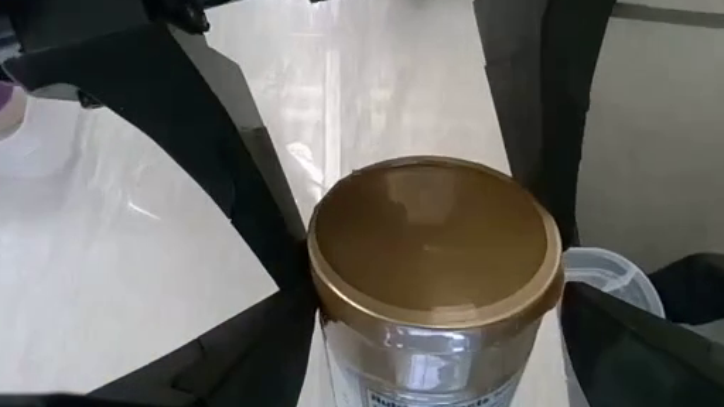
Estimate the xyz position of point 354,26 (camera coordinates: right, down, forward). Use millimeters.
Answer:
(-6, -160, 422)

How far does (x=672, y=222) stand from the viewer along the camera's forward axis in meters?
1.296

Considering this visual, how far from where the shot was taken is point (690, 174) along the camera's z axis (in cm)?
136.2

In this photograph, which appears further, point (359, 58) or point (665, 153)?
point (665, 153)

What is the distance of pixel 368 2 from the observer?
17.04 inches

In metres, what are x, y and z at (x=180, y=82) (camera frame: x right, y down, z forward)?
(-0.032, -0.021, 0.085)

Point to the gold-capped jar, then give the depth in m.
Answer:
(433, 270), 0.102 m

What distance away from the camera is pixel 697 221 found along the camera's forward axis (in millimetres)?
1307

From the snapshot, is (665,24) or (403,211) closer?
(403,211)

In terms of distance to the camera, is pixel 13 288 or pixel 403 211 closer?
pixel 403 211

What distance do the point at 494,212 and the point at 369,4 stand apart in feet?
1.225

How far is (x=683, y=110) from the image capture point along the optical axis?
56.76 inches

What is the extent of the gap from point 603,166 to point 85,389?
4.575 feet

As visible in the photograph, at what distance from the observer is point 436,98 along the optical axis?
0.407 meters

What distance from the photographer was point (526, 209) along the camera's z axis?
0.105 m

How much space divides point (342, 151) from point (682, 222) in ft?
4.435

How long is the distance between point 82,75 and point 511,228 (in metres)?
0.089

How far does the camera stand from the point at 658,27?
60.64 inches
